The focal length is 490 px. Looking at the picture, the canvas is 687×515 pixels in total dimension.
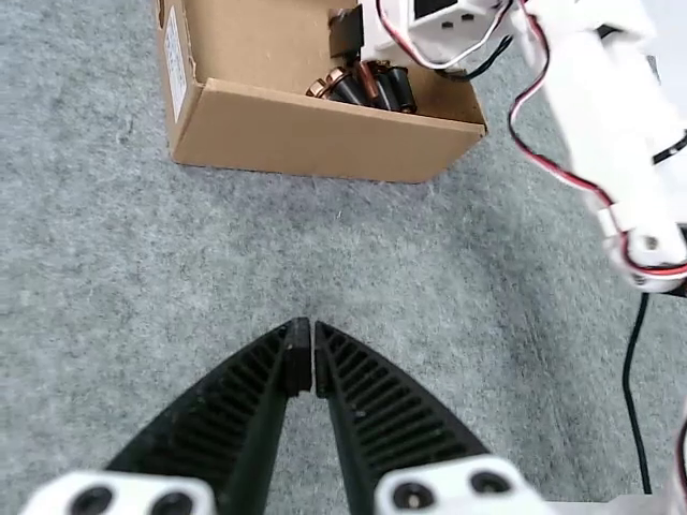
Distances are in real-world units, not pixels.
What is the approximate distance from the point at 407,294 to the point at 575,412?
0.454ft

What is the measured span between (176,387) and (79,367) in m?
0.042

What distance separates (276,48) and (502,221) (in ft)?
0.701

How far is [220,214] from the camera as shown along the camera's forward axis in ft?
0.909

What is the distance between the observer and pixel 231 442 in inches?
3.49

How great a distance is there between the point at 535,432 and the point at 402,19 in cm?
26.1

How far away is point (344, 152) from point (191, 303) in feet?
0.408

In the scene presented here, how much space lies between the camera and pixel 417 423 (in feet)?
0.300

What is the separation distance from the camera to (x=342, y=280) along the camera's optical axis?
29.2 cm

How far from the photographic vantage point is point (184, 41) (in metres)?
0.234

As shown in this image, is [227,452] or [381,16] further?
[381,16]

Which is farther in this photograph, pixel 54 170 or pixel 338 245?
pixel 338 245

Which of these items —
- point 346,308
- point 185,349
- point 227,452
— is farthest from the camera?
point 346,308

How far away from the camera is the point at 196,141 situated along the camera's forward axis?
25.7cm

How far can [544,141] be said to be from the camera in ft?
1.482

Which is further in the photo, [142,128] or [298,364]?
[142,128]

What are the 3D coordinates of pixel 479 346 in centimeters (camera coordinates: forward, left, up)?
(31.3, -9.5, -6.2)

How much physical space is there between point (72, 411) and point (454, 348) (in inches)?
8.28

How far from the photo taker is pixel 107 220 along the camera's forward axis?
24.8 cm

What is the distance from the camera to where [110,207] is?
251mm

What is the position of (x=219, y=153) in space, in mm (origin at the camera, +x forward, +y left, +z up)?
(271, 62, 53)

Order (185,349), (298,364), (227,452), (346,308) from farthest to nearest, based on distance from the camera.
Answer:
(346,308), (185,349), (298,364), (227,452)

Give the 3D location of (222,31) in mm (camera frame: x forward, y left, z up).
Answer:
(336, 75, 150)
